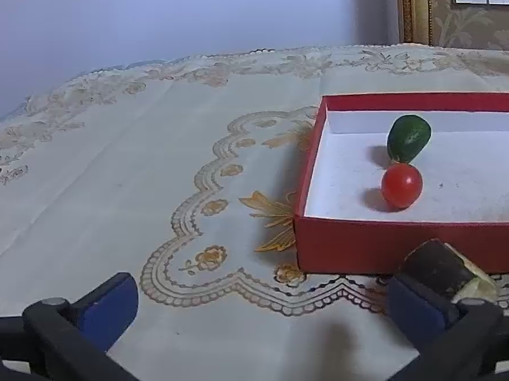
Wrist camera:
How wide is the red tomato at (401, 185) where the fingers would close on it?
2.6 centimetres or so.
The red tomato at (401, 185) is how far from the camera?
Depth: 25.0 centimetres.
